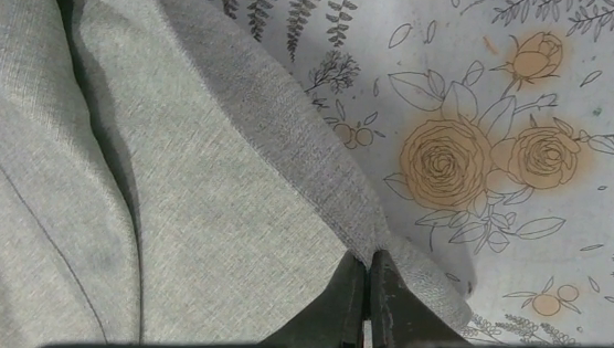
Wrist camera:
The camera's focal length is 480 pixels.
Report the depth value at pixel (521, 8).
17.6 cm
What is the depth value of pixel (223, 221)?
26.0 cm
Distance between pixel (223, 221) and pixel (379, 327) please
18.4 cm
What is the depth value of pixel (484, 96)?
18.9 cm
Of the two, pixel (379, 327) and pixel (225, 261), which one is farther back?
pixel (225, 261)
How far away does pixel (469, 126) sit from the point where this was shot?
19.4 cm
